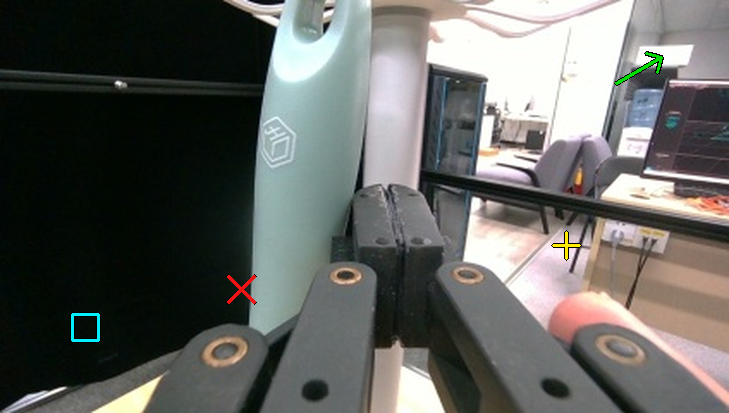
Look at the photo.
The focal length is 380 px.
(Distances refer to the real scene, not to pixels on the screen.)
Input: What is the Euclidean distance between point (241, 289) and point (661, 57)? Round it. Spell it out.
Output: four hundred nineteen centimetres
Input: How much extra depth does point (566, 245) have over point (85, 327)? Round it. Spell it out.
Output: one hundred seventy-two centimetres
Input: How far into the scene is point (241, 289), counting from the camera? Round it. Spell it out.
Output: one hundred thirty-nine centimetres
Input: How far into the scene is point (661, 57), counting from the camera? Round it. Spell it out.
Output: three hundred forty-six centimetres
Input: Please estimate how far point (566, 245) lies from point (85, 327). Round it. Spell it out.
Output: two hundred eighty-six centimetres
